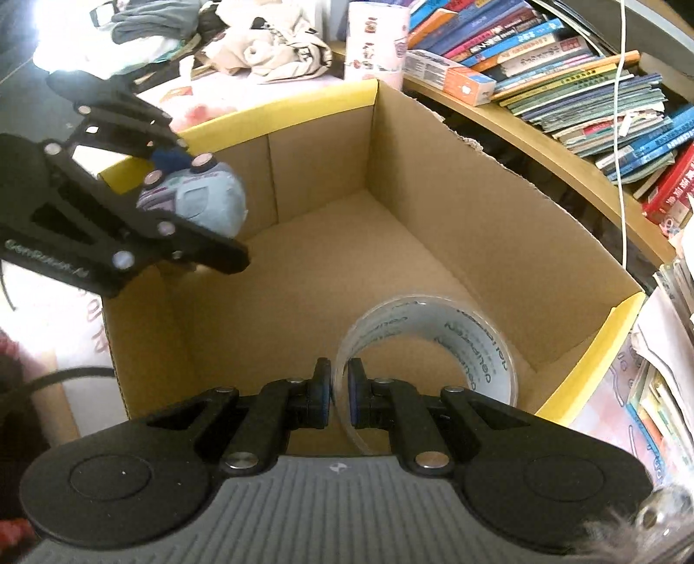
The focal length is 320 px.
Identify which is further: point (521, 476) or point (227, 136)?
point (227, 136)

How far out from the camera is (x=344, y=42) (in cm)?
52.6

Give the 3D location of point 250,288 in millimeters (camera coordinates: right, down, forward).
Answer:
(-63, 0, 234)

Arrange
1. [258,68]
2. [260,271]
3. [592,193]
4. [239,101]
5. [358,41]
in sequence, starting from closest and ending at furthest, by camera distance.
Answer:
[260,271], [592,193], [358,41], [239,101], [258,68]

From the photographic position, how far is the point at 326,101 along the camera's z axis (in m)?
0.212

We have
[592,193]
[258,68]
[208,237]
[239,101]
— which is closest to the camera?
[208,237]

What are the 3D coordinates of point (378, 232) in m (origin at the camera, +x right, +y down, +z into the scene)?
(0.036, -0.047, 0.265)

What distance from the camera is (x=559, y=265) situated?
15.9cm

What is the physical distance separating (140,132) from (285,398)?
0.148 m

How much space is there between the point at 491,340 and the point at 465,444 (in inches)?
3.01

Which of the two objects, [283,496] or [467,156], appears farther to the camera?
[467,156]

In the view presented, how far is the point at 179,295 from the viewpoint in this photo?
0.743 feet

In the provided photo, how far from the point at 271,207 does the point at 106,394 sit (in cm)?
20.2

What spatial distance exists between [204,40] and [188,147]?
2.273 feet

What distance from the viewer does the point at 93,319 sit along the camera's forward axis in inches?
9.09

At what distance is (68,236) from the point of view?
81 mm

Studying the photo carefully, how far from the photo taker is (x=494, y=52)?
1.106 feet

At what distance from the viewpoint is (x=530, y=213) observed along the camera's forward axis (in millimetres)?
166

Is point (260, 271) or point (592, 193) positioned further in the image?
point (592, 193)

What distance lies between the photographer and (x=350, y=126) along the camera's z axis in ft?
0.781

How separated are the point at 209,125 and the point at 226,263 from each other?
0.096 m

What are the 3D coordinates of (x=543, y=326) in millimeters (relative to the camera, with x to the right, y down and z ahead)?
(138, 25, 182)

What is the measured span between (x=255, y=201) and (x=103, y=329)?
0.173 meters
